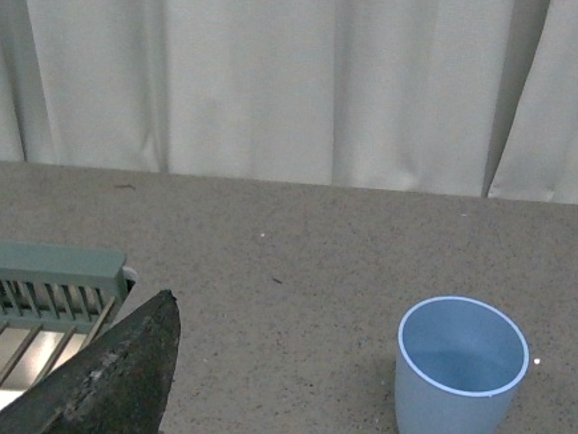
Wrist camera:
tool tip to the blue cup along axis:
8 inches.
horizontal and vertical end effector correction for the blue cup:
3 inches right; 8 inches down.
